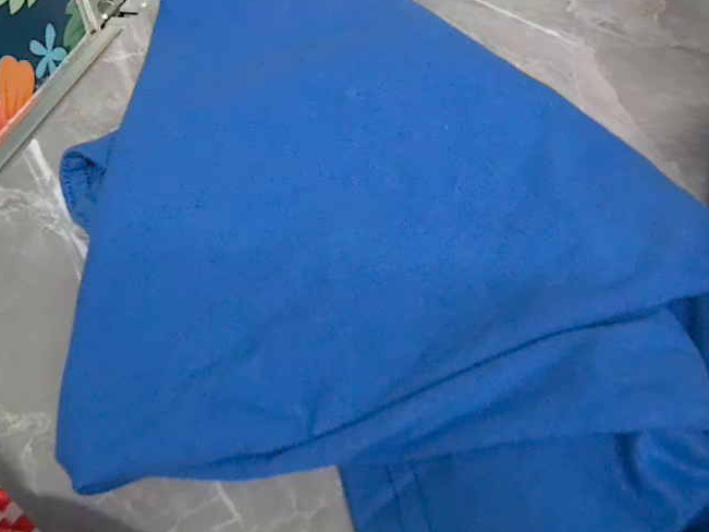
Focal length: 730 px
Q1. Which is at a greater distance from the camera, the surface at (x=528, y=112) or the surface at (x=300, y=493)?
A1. surface at (x=528, y=112)

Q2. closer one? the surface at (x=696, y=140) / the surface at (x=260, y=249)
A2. surface at (x=260, y=249)

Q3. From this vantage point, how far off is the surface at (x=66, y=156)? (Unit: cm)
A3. 30.0

